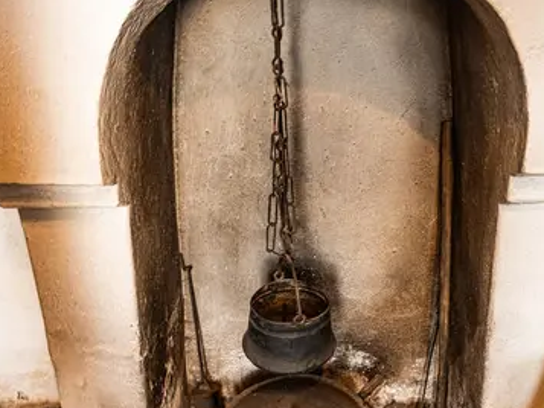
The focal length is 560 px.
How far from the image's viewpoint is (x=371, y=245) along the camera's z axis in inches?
89.8

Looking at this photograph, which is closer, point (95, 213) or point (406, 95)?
point (95, 213)

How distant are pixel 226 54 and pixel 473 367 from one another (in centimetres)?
144

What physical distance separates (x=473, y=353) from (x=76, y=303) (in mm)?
1308

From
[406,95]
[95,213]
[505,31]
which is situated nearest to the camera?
[505,31]

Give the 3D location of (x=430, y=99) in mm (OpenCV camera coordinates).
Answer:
(602, -395, 2105)

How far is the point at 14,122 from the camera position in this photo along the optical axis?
4.90 ft

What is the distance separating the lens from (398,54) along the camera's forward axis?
6.77ft

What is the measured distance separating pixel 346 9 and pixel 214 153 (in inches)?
28.8

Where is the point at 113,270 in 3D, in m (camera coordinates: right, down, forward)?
(-0.47, 0.20, 1.73)

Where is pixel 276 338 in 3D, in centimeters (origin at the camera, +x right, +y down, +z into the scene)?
(2, 45, 186)

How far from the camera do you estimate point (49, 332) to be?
1856mm

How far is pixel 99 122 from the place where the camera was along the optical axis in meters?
1.48

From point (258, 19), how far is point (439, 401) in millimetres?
1735

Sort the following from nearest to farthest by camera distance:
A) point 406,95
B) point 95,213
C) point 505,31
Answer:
1. point 505,31
2. point 95,213
3. point 406,95

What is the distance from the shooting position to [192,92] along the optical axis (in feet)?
7.22

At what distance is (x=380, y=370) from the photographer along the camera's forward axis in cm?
244

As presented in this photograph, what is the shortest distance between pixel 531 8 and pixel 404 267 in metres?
1.23

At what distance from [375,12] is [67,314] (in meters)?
1.46

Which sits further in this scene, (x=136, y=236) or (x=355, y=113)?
(x=355, y=113)

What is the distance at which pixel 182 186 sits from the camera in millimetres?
2306

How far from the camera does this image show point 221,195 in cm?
230

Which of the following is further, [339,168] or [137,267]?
[339,168]
